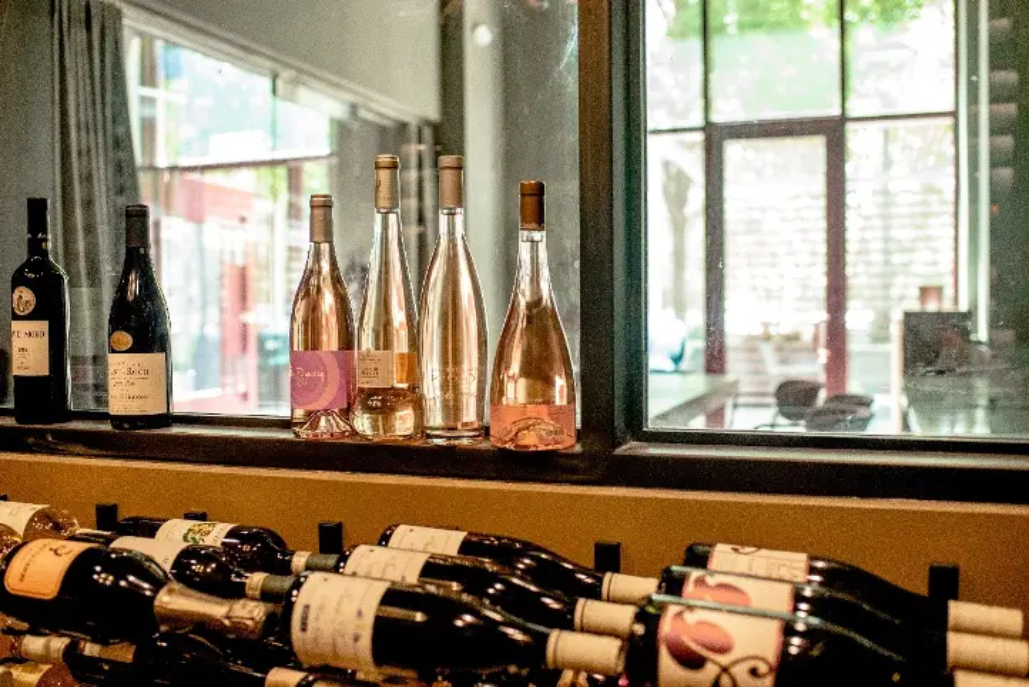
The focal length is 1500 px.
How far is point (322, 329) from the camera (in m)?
1.828
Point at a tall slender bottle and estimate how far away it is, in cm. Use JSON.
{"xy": [452, 324], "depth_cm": 174.3}
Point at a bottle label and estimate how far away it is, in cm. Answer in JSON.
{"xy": [738, 590], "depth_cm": 120.6}
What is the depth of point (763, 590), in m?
1.208
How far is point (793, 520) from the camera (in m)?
1.449
